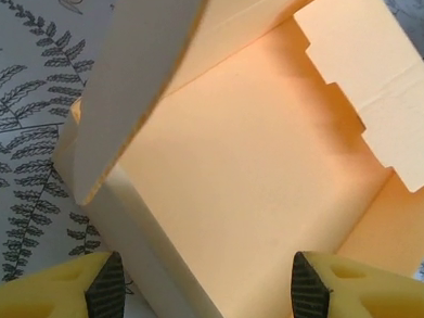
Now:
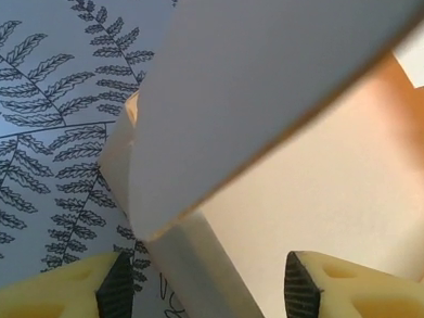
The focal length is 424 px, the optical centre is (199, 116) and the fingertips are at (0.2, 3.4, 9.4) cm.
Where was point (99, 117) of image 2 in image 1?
[51, 119]
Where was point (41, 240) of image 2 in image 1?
[2, 227]
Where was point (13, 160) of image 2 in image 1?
out of view
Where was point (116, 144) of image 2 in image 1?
[65, 142]
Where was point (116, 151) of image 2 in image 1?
[65, 148]
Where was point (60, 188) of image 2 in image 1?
[18, 182]
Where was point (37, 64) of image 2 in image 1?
out of view
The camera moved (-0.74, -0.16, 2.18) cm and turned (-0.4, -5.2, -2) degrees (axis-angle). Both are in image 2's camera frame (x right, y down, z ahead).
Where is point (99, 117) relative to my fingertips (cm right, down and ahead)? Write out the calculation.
In image 1: (51, 119)
Lens distortion: small
Corrected for the turn = (51, 119) rotated by (0.4, 5.2, 2) degrees = (93, 112)
Disparity in x = 93 - 99 = -6 px, too small to triangulate
Estimated depth ≈ 12.6 cm
Right of the camera = (x - centre x) · depth / focal length = (99 - 199) · 12.6 / 424 = -3.0 cm
Down from the camera = (y - centre y) · depth / focal length = (117 - 116) · 12.6 / 424 = 0.0 cm
Offset = (right, down, depth) - fingertips = (-3.0, 0.0, 12.6) - (0.2, 3.4, 9.4) = (-3.2, -3.4, 3.2) cm
Between the fingers? no
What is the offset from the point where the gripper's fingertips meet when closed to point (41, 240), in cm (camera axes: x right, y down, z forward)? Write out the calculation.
In image 1: (2, 227)
Lens distortion: small
Corrected for the turn = (2, 227) rotated by (0.4, 5.2, 2) degrees = (44, 214)
Disparity in y = 214 - 240 = -26 px
Pixels from centre = 214 - 116 = 98 px
Depth = (focal length · move down - pixels from centre · move ahead) / disparity = (424 · (-0.16) - 98 · 2.18) / (-26) = (-67.84 - 213.64) / (-26) = -281.48 / (-26) = 10.8 cm
Right of the camera = (x - centre x) · depth / focal length = (41 - 199) · 10.8 / 424 = -4.0 cm
Down from the camera = (y - centre y) · depth / focal length = (240 - 116) · 10.8 / 424 = 3.2 cm
Offset = (right, down, depth) - fingertips = (-4.0, 3.2, 10.8) - (0.2, 3.4, 9.4) = (-4.2, -0.2, 1.4) cm
Between the fingers? maybe
